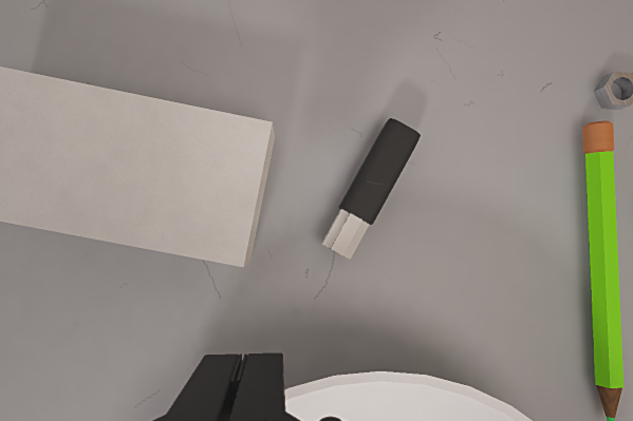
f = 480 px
Prompt: How much space is there between your fingertips and the plug located at [371, 187]? I need it in millimeters. Number only.
Response: 80

Prompt: Which is more near to the fingers, the nut located at [625, 85] or the block located at [119, 166]?
Response: block

Prompt: What is the lateral distance, with direction, from the gripper tips to the pencil located at [603, 264]? I need it in millimeters. Number only. Positive means left.
Response: -128

